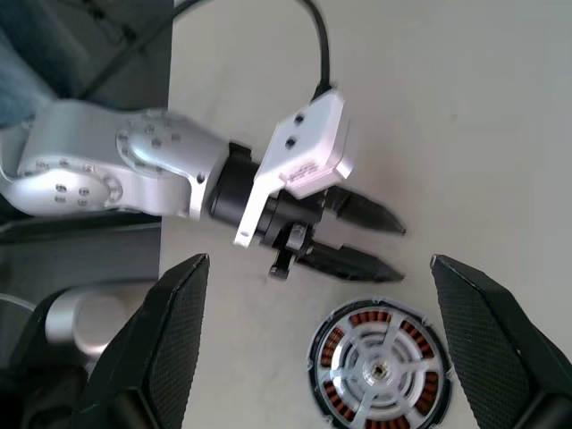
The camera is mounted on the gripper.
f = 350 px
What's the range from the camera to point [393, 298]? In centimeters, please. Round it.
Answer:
23 cm
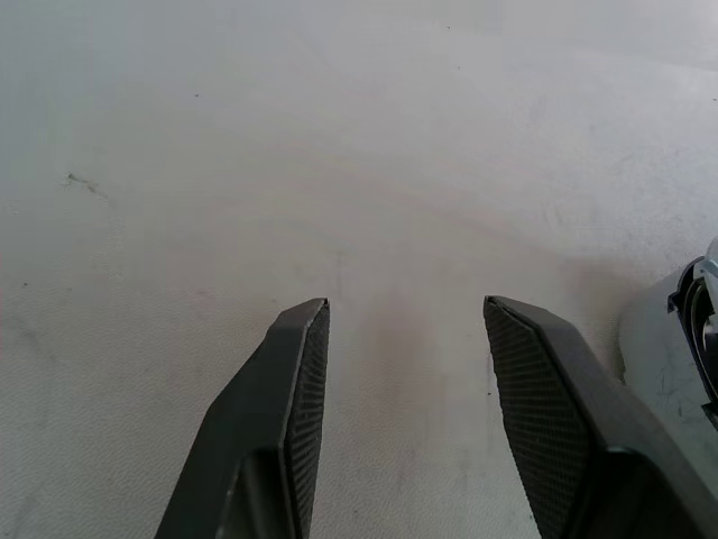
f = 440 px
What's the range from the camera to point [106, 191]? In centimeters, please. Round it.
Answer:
13 cm
